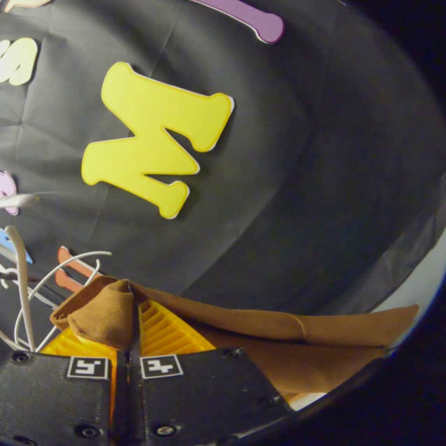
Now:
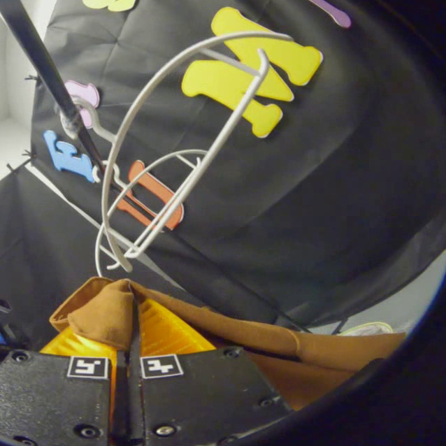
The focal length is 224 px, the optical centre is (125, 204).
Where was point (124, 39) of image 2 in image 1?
[27, 120]
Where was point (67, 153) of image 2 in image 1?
[2, 236]
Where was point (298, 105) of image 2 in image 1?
[208, 173]
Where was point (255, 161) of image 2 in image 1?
[170, 241]
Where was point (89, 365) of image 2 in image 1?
on the gripper
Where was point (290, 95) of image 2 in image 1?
[195, 166]
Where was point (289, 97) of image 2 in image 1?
[195, 169]
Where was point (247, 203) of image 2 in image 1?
[170, 282]
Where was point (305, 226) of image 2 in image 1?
[240, 293]
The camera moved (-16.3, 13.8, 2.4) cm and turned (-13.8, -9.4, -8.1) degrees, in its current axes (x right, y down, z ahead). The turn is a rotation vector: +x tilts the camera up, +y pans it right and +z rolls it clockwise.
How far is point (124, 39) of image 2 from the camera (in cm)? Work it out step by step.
Match in image 1: (27, 120)
Lens distortion: too large to triangulate
Depth ≈ 57.7 cm
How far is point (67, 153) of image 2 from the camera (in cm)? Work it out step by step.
Match in image 1: (2, 236)
Lens distortion: too large to triangulate
Depth ≈ 113.1 cm
